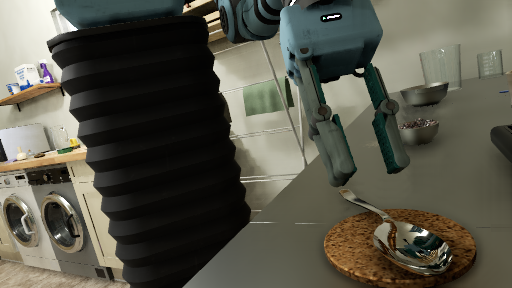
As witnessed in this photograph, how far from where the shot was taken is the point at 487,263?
0.594 ft

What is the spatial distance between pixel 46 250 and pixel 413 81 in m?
2.790

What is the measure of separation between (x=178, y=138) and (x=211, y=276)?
1.313 ft

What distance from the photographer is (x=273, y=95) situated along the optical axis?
1.503 metres

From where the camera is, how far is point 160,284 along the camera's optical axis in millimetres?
621

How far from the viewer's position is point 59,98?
272.2cm

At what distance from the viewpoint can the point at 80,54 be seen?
54.0 cm

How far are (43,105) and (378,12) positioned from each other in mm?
3016

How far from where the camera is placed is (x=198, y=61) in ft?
1.983

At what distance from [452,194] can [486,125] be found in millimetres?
291

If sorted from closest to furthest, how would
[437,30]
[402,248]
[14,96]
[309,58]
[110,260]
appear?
[402,248] → [309,58] → [437,30] → [110,260] → [14,96]

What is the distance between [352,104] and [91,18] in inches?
49.33

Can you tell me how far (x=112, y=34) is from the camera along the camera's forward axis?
548 mm

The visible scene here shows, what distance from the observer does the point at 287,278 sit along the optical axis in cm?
21.0

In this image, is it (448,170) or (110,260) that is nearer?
(448,170)

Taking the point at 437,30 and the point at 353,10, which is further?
the point at 437,30

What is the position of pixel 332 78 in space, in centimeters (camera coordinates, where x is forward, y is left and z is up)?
(31.6, -8.1, 6.9)

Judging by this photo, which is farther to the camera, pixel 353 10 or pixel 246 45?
pixel 246 45

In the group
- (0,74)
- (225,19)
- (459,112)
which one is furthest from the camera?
(0,74)

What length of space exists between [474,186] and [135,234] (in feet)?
1.839

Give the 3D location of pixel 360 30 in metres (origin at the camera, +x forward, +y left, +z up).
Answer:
(0.256, -0.090, 0.097)

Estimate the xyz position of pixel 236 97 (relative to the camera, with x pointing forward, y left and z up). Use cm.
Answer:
(185.5, 12.1, 28.9)

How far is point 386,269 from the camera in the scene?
0.613ft
